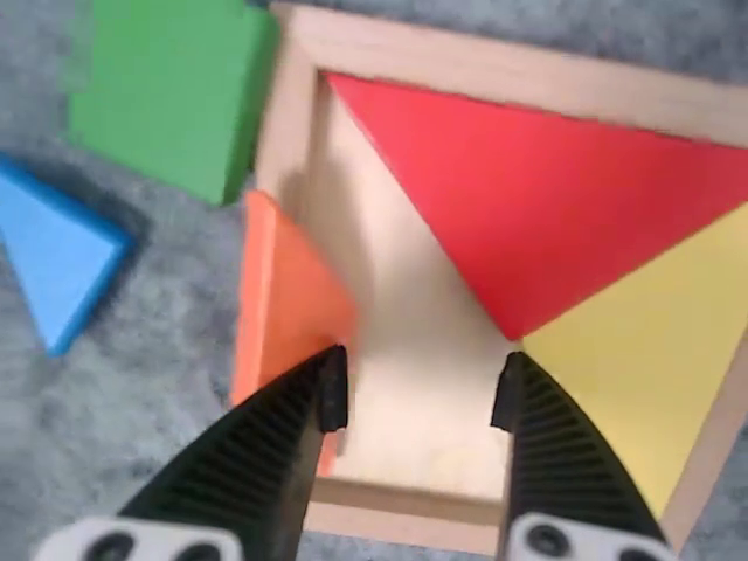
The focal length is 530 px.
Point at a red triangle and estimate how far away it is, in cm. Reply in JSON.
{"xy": [538, 200], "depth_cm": 11.3}
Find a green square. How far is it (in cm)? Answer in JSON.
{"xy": [164, 95], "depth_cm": 10.2}
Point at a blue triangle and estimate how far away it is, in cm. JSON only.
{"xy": [54, 262], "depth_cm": 11.6}
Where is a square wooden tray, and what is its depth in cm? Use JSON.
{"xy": [469, 70], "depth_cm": 10.4}
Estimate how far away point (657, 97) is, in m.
0.103
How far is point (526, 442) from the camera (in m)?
0.094
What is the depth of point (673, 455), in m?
0.135
